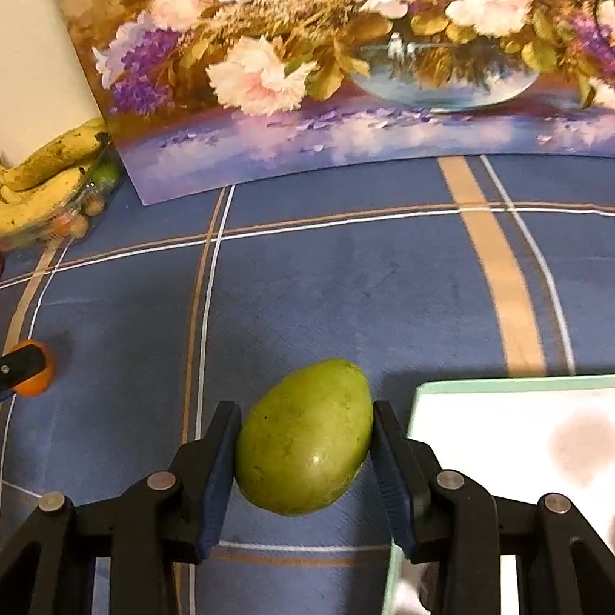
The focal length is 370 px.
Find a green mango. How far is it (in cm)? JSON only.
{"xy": [303, 442], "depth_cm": 9.3}
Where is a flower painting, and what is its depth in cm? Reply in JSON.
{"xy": [246, 39], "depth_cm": 23.2}
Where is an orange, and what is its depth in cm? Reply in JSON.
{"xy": [37, 384], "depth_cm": 19.5}
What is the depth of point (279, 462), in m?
0.090
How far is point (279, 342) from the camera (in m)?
0.237
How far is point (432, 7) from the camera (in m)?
0.200
